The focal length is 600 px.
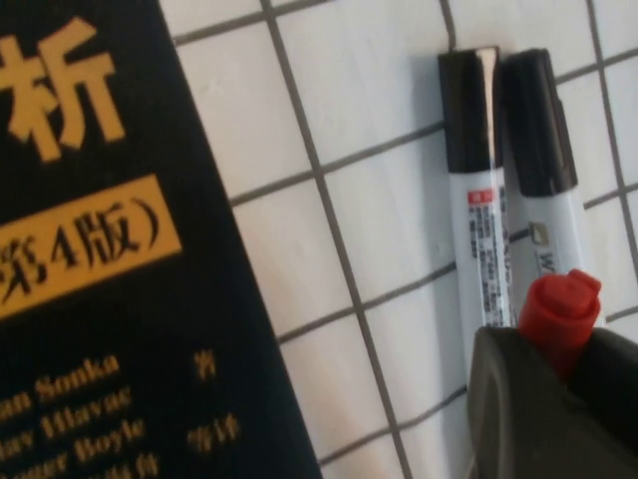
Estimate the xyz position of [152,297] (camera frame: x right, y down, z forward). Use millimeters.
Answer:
(-30, 9, 112)

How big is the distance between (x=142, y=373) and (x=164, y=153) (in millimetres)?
41

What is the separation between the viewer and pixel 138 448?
116 millimetres

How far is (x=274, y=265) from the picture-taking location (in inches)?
5.91

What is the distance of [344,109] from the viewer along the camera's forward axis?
0.151 metres

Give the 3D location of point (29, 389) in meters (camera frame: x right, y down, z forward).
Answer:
(-0.050, 0.025, 0.108)

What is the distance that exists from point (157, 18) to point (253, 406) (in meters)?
0.075

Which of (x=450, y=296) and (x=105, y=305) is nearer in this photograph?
(x=105, y=305)

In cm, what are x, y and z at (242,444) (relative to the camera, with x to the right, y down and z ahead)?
(-1.4, 3.9, 12.1)

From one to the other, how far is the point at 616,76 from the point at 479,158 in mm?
53

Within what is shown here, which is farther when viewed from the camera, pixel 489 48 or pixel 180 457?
pixel 489 48

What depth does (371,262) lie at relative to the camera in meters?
0.159

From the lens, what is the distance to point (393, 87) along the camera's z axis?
0.155 metres

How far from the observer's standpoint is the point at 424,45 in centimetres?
15.6

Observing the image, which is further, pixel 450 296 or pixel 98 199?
pixel 450 296

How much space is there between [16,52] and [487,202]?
113mm

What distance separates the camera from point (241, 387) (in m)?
0.119

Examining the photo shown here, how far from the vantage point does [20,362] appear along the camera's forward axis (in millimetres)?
107

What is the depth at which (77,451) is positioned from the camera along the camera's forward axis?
112mm

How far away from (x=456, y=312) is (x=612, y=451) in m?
0.079

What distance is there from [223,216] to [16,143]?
0.121 ft
